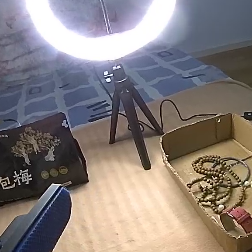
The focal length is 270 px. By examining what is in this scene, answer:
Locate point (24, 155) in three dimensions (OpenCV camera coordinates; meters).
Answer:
(-0.195, 0.056, 0.486)

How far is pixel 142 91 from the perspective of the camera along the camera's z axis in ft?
2.806

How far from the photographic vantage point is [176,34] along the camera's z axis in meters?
1.827

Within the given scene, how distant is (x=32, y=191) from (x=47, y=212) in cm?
44.5

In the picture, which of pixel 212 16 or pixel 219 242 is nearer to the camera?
pixel 219 242

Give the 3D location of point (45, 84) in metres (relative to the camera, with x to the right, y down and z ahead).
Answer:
(-0.340, -0.167, 1.092)

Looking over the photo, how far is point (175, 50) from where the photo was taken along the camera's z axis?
3.876ft

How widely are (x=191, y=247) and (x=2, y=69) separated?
109.9cm

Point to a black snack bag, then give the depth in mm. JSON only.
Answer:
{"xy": [24, 169], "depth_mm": 494}

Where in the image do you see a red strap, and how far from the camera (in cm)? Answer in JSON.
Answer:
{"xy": [242, 218], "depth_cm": 30.0}

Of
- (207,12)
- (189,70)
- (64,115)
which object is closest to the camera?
(64,115)

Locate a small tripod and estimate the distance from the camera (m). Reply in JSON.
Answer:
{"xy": [129, 117], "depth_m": 0.521}

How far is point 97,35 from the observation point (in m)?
0.452

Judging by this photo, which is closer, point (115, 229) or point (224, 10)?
point (115, 229)

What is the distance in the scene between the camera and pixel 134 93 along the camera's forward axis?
21.17 inches

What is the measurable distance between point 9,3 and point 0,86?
0.616 m

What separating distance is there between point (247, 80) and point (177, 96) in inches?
38.44

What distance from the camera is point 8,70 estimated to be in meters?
1.136

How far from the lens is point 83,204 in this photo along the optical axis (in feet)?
1.557

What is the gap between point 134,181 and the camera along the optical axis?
0.503 metres
